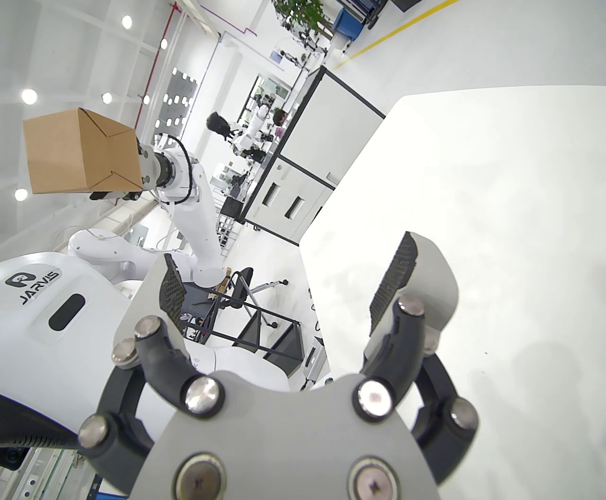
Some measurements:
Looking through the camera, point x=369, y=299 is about 44.7 centimetres away.
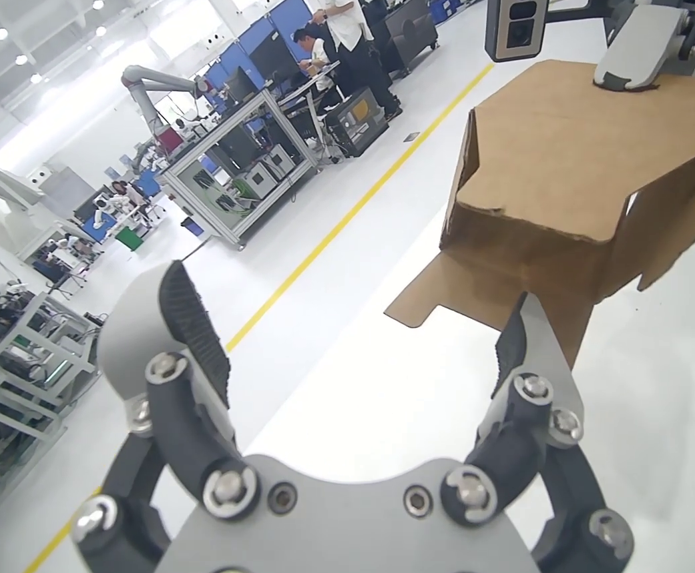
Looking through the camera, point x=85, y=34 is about 549.7 centimetres away.
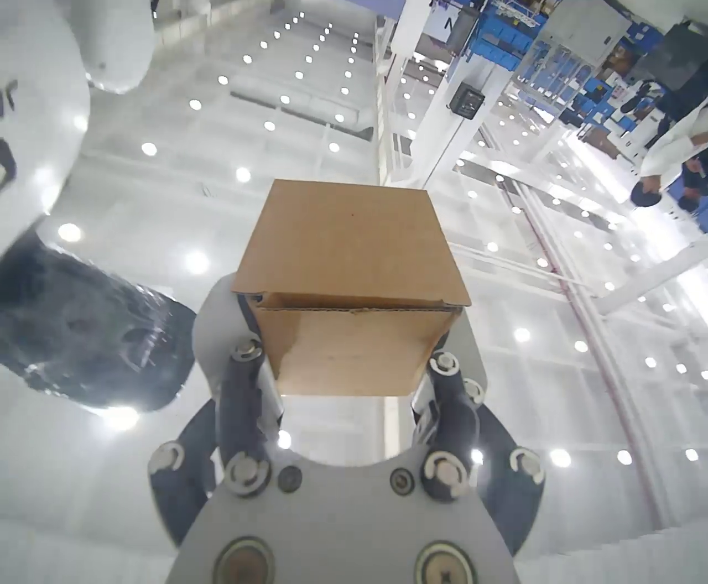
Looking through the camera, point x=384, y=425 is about 551.0 centimetres away.
